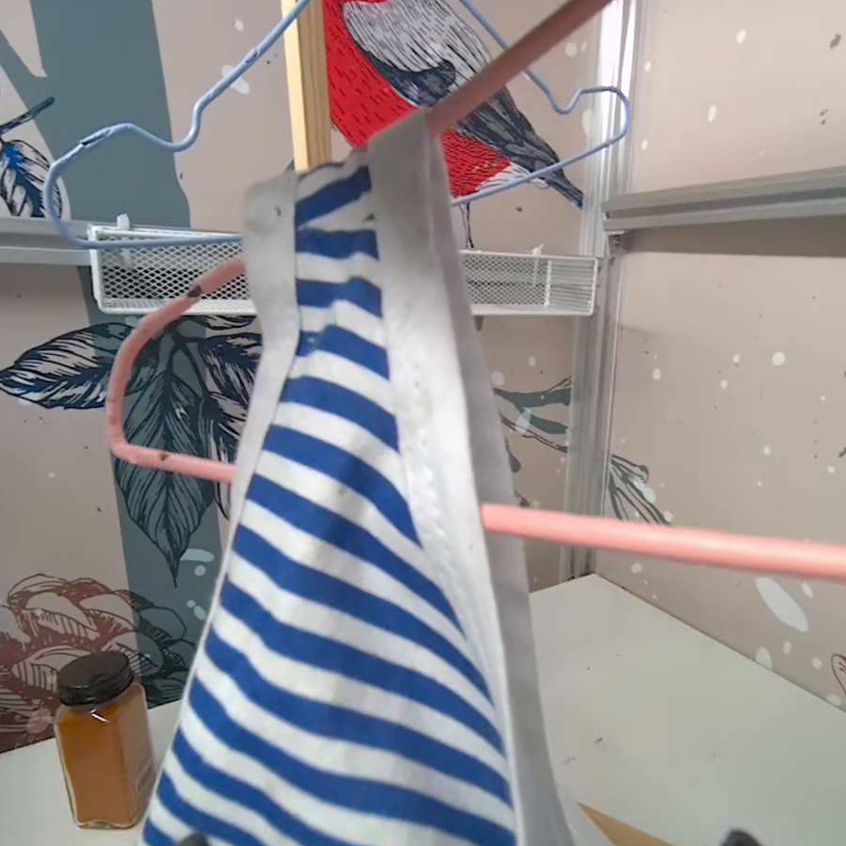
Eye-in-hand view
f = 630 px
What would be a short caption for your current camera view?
Striped garment on a pink hanger
From the camera, how far is the amber jar at <103, 752>? Tell me briefly.
Close to 412mm.
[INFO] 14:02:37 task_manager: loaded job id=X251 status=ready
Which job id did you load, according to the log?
X251
What is the real-world size of the amber jar at <103, 752> at its longest? Tell me briefly.
Around 113mm, longest side.
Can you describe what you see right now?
A blue and white striped garment with pale trim hangs on a pink hanger in front of a wall with bird and plant artwork, with a blue hanger, a white mesh shelf and a black-lidded jar nearby.
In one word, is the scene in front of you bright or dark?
Bright
